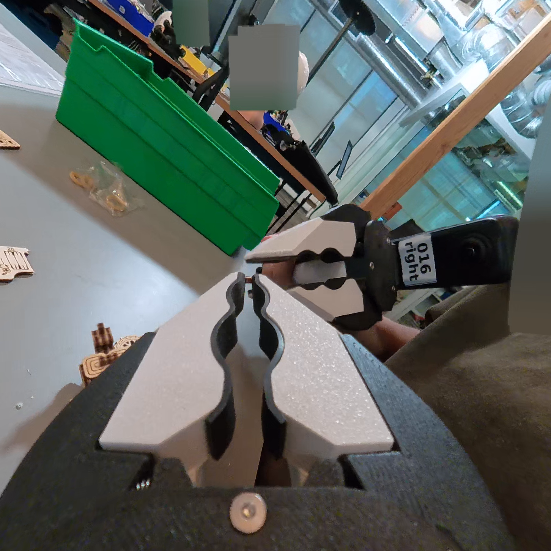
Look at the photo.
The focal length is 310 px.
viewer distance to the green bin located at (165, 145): 36.9 cm.
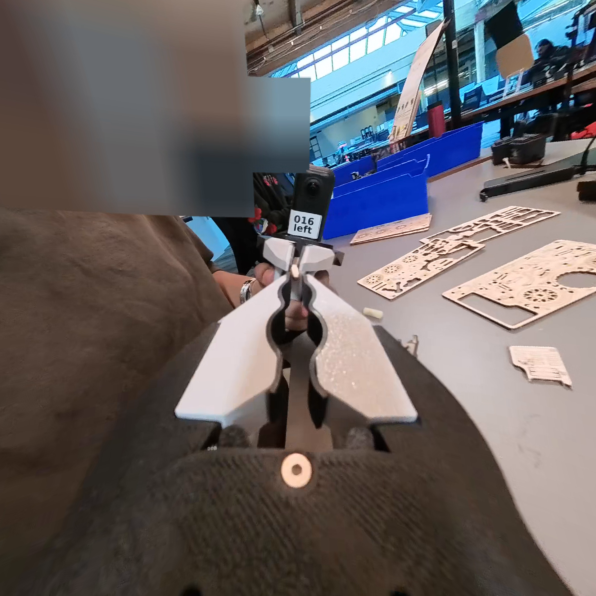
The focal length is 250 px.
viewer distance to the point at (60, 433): 13.7 cm.
